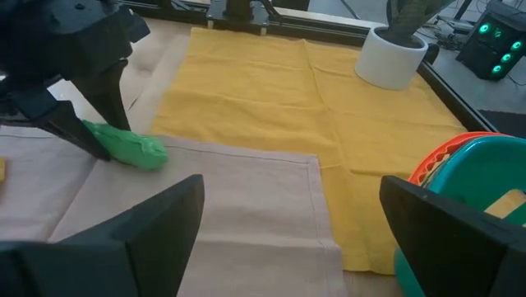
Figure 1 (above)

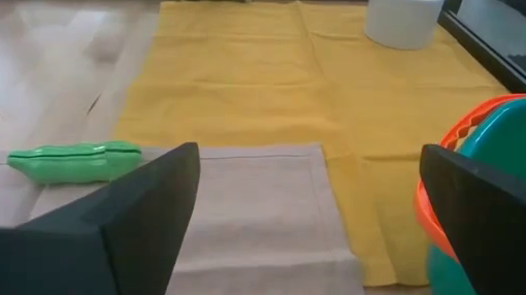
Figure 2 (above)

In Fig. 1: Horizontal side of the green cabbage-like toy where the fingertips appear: right
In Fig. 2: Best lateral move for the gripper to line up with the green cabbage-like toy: left.
